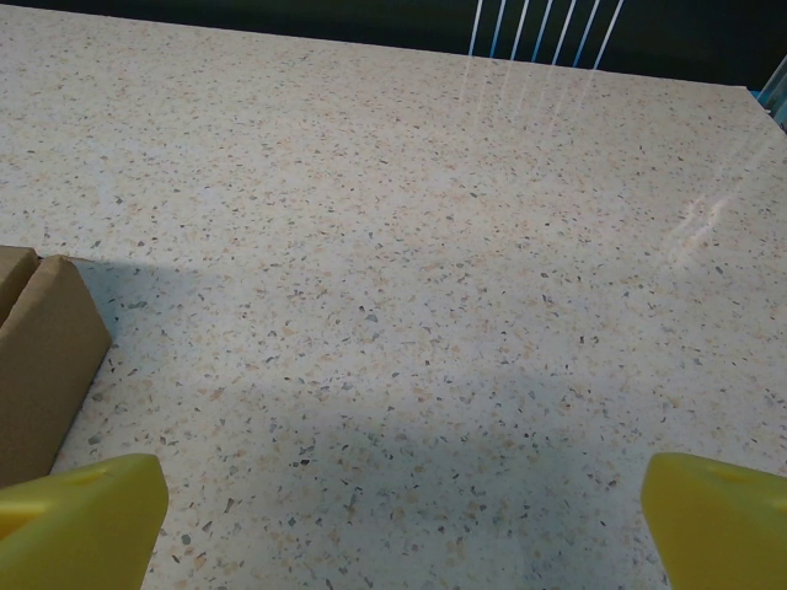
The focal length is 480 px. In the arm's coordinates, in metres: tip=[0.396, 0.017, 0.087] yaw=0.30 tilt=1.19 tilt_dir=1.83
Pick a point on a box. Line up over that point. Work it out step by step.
Box: at (53, 331)
Spot straight below the gripper: (377, 571)
Offset right in the image: about -0.109 m
Offset up in the image: about 0.058 m
Image right, in the arm's axes = (cos(yaw), sin(yaw)) = (cos(0.30), sin(0.30)) = (0.955, 0.296)
Image up, in the arm's axes = (-sin(yaw), cos(yaw)) = (-0.296, 0.955)
Move = offset right * image right + offset up * image up = -0.109 * (0.955, 0.296) + 0.058 * (-0.296, 0.955) = (-0.121, 0.023) m
Goal = tip + move = (0.396, 0.017) + (-0.121, 0.023) = (0.275, 0.040) m
Length of the move = sqrt((-0.121)^2 + 0.023^2) = 0.123 m
Lined up already (within 0.02 m)? 0.123 >= 0.02, so no
